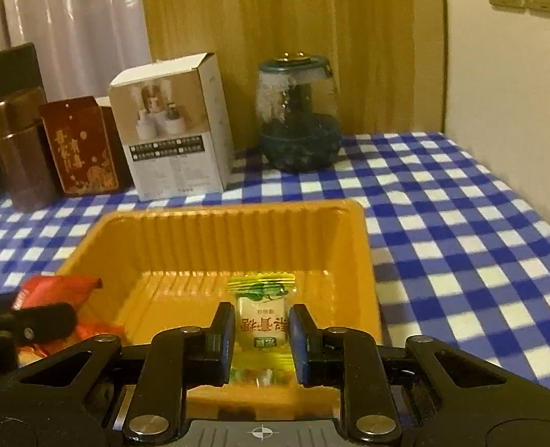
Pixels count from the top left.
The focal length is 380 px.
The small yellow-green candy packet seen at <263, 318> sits 143 mm from the camera.
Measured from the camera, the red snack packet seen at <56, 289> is 187 mm away.
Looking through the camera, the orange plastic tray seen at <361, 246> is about 303 mm away.
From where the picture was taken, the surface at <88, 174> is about 561 mm away.
